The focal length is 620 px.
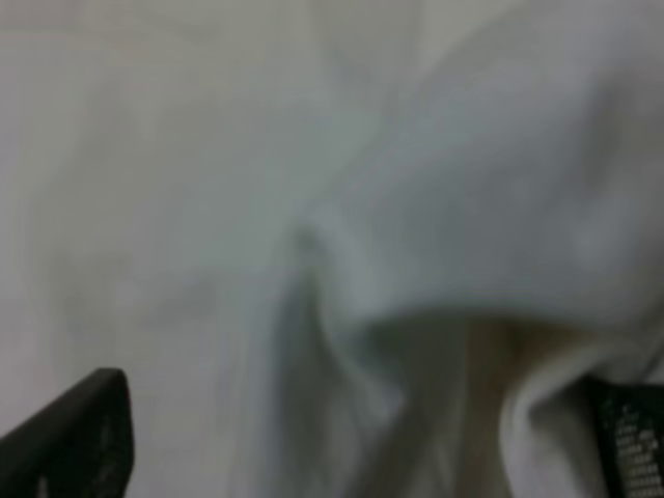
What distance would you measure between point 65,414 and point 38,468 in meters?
0.012

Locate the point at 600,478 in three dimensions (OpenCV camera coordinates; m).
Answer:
(0.047, 0.039, 0.110)

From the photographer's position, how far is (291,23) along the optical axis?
0.534 feet

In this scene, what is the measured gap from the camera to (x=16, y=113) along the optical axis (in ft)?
0.607

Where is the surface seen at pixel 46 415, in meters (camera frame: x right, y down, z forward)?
(-0.044, 0.025, 0.099)

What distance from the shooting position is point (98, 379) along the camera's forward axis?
11.2 cm

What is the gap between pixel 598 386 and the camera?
110mm

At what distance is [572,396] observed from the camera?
4.93 inches

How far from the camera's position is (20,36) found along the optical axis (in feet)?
0.606

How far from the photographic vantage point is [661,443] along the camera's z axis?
9.1cm

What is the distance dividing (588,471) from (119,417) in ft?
0.281

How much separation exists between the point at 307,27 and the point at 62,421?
0.366 feet

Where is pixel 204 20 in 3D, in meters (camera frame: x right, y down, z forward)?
(-0.034, -0.063, 0.171)

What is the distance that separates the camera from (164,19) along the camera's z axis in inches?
6.86

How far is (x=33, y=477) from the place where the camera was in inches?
3.42
